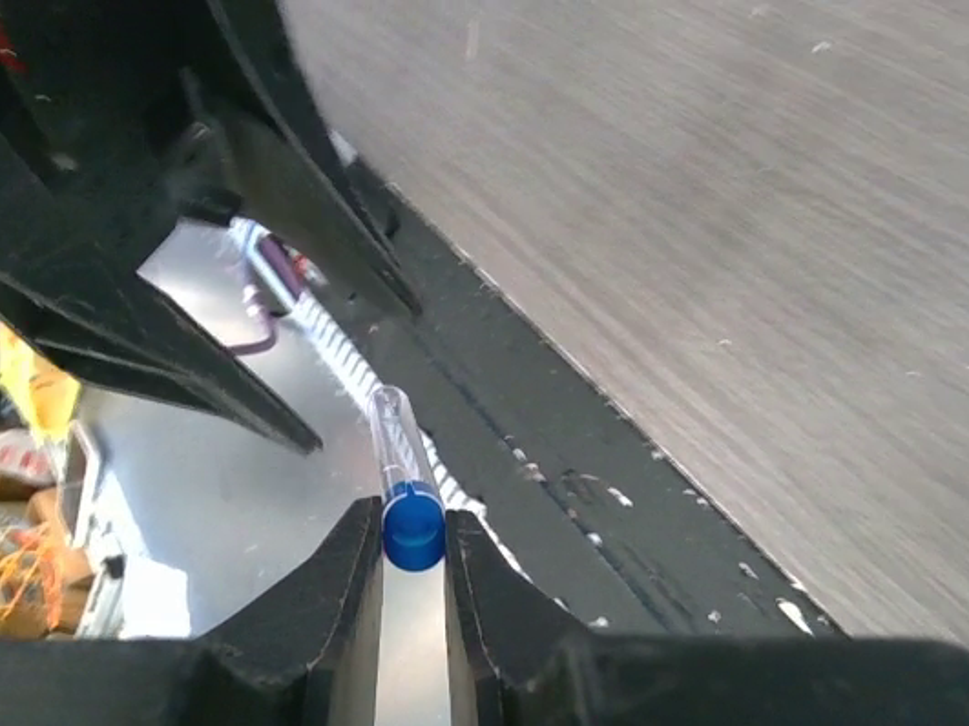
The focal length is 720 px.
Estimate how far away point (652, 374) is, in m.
0.35
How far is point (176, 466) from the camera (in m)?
0.69
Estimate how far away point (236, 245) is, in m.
0.60
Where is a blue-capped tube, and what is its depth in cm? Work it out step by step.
Position in the image: (413, 509)
Endpoints: (382, 481), (431, 475)
Size in the image = sqrt((431 - 382)^2 + (481 - 475)^2) = 49 px
True size ≈ 1.0 cm
Distance = focal length * true size / size in the image = 720 * 1.0 / 49 = 14.7 cm
